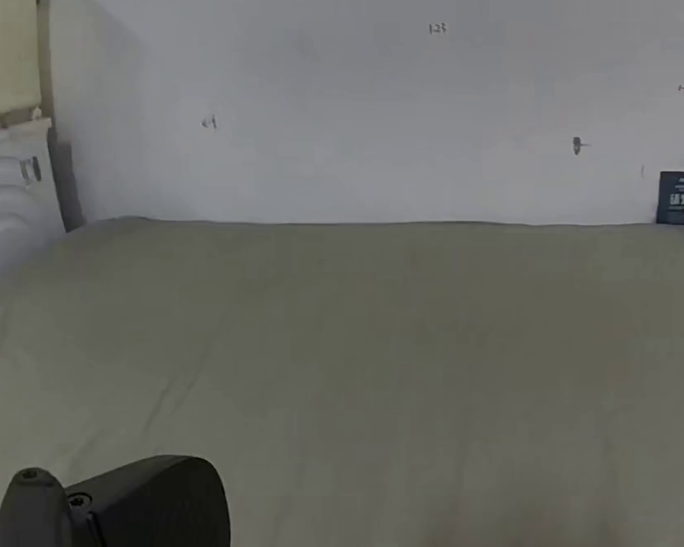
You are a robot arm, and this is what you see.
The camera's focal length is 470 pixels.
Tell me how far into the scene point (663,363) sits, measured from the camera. 46.9 centimetres
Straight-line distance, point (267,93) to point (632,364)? 105.6 centimetres
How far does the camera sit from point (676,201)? 93.3 centimetres
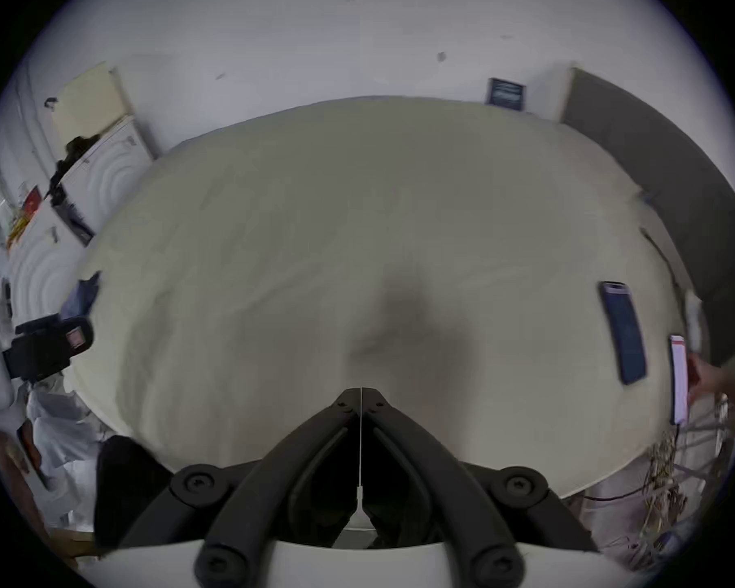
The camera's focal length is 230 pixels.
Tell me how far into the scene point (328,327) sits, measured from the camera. 22.4 centimetres
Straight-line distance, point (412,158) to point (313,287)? 29.9 centimetres
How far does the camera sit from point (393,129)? 45.1 centimetres
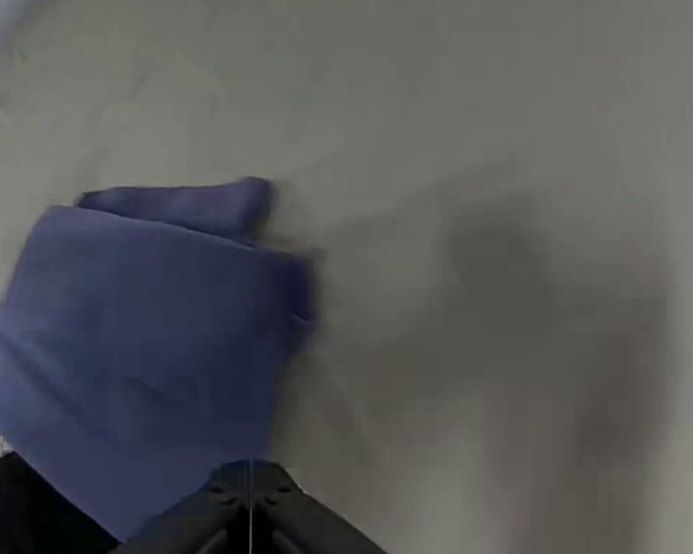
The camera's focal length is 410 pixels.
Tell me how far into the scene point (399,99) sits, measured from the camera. 24.9 centimetres
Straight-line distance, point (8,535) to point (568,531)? 33.7 centimetres
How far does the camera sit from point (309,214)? 23.2 centimetres
